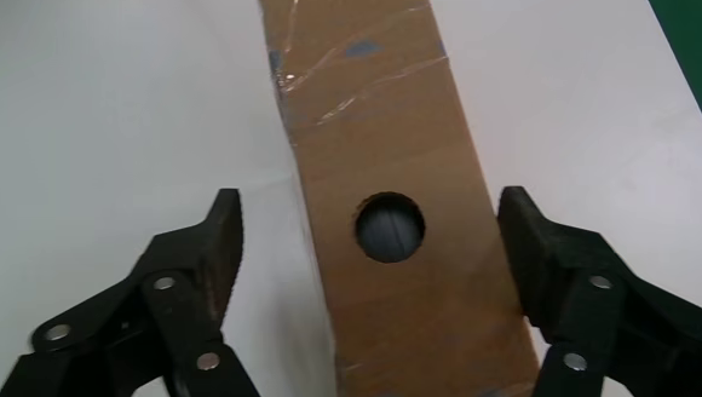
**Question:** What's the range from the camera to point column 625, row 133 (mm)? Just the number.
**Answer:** 385

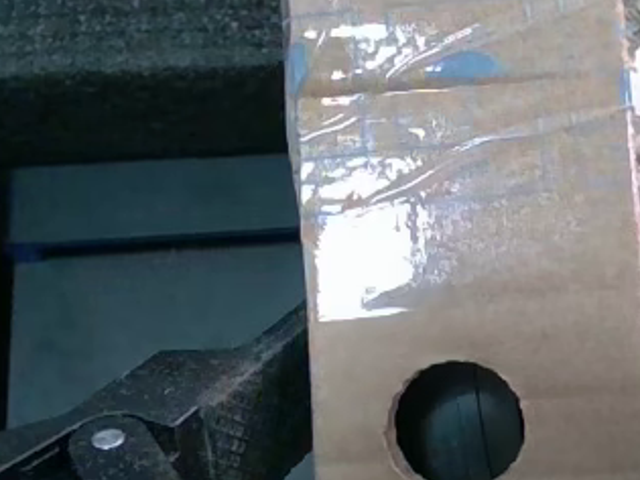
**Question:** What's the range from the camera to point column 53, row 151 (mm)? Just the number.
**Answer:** 434

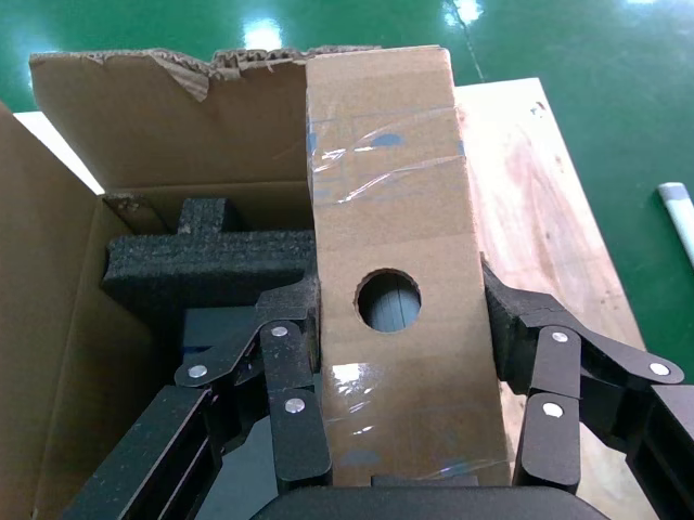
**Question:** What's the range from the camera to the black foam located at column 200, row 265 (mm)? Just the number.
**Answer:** 416

